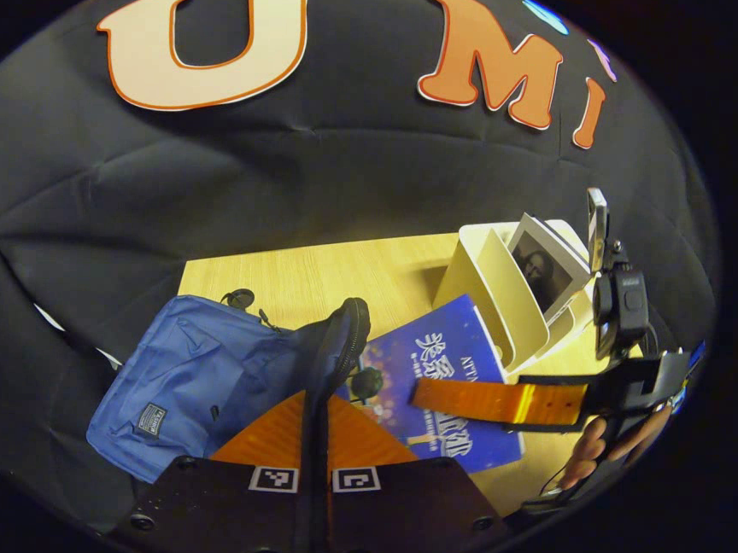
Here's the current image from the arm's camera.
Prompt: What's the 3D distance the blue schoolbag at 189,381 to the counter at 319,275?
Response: 362 mm.

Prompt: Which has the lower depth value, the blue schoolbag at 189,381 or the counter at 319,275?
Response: The blue schoolbag.

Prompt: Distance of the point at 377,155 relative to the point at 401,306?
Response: 321 mm.

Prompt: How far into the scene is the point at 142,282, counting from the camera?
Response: 461 mm.

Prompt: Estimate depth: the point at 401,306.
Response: 535 mm.

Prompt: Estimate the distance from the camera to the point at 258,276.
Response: 546 mm.

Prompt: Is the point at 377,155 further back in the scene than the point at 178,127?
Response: Yes.

